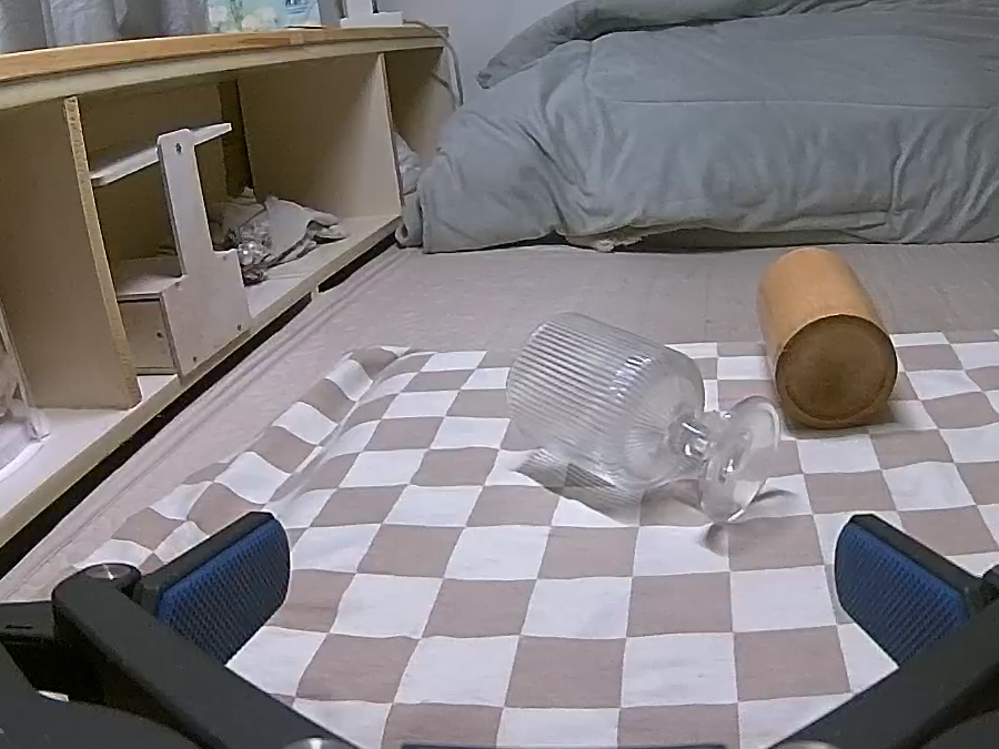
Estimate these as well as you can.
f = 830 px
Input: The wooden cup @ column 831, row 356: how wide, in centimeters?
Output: Approximately 6.5 cm.
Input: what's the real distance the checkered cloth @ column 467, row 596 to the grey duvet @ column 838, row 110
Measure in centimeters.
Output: Approximately 97.7 cm.
